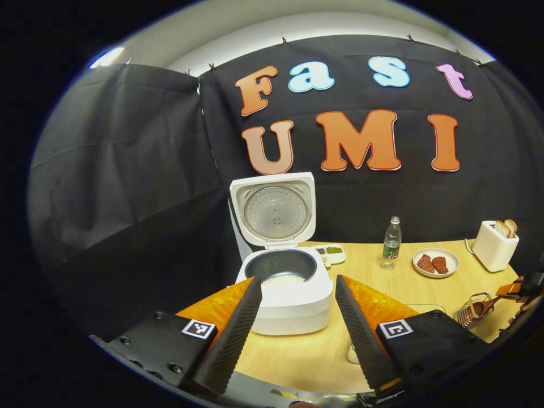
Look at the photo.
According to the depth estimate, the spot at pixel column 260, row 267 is 56 centimeters from the camera.
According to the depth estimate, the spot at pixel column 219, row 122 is 106 centimeters from the camera.
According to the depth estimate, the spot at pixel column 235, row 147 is 109 centimeters from the camera.
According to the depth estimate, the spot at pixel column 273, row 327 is 34 centimeters from the camera.
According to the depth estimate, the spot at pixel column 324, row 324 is 34 centimeters from the camera.
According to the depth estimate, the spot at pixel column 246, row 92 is 89 centimeters from the camera.
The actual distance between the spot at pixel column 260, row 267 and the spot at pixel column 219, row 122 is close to 103 centimeters.
